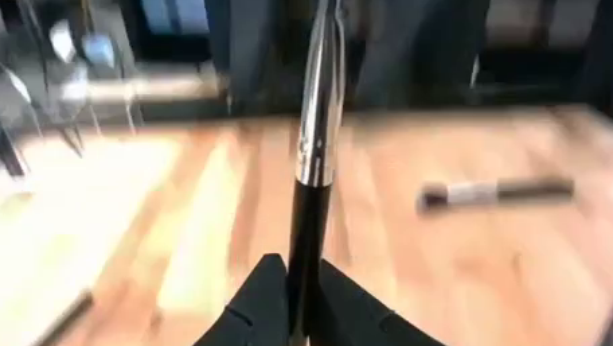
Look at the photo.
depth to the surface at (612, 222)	37 centimeters
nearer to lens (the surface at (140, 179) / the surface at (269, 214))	the surface at (269, 214)
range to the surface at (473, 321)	29 centimeters
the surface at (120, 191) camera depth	43 centimeters
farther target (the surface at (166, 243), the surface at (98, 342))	the surface at (166, 243)
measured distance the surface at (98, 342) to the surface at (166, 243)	11 centimeters
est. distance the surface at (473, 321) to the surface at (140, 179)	34 centimeters
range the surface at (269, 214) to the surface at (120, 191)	16 centimeters
